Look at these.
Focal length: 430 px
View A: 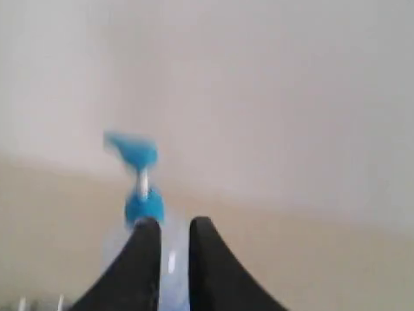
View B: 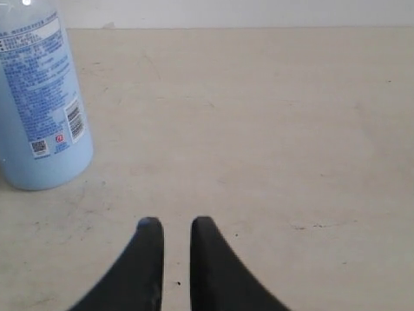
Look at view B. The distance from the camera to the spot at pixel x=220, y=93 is 0.509 metres.
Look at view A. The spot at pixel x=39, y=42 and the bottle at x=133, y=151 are 0.392 metres apart.
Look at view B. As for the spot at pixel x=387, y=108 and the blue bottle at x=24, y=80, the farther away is the spot at pixel x=387, y=108.
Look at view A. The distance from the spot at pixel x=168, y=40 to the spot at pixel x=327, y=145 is 0.253 metres.
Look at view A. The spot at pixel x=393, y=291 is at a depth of 0.551 metres.
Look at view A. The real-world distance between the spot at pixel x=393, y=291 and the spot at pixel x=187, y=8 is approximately 0.427 metres.
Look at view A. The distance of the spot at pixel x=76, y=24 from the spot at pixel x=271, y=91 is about 0.276 metres.
